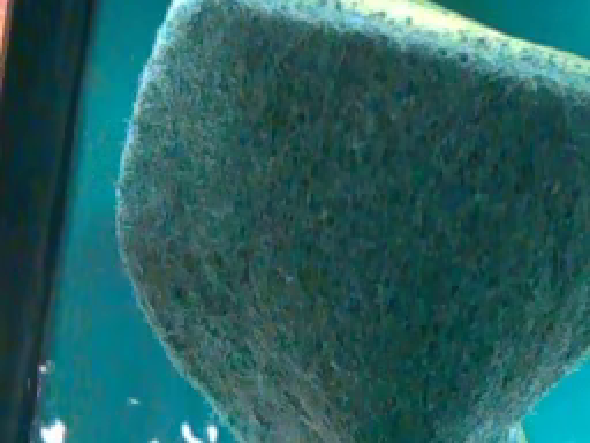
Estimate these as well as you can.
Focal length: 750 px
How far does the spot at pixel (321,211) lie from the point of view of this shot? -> roughly 8.6 cm
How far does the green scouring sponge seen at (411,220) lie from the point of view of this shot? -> roughly 8.3 cm
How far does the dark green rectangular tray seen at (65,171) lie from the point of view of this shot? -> roughly 20.1 cm
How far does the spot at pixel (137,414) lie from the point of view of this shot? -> roughly 20.5 cm
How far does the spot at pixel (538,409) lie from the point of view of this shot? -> roughly 20.7 cm
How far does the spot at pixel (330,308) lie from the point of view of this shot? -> roughly 8.7 cm
